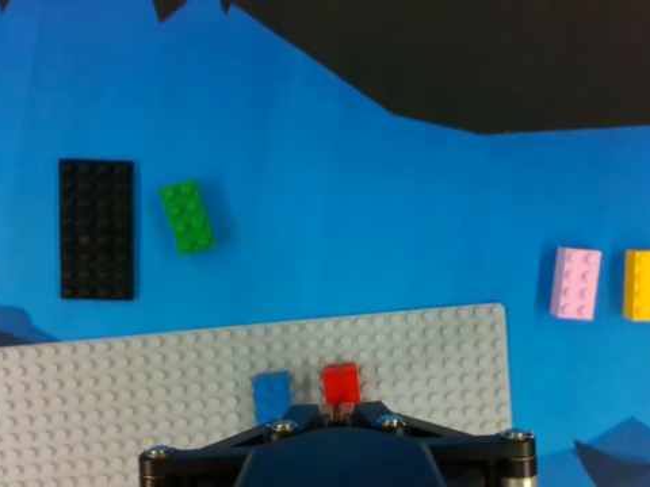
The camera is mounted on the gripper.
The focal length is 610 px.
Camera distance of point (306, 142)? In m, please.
Around 0.281 meters.
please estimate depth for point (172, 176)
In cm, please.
Looks like 28.3 centimeters.
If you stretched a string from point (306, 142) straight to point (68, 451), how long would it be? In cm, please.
About 18.3 centimeters, straight-line.
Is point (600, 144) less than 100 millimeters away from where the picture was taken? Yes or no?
No.
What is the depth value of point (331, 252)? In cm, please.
About 28.6 centimeters from the camera.
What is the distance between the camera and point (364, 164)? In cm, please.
It's 28.2 centimeters away.
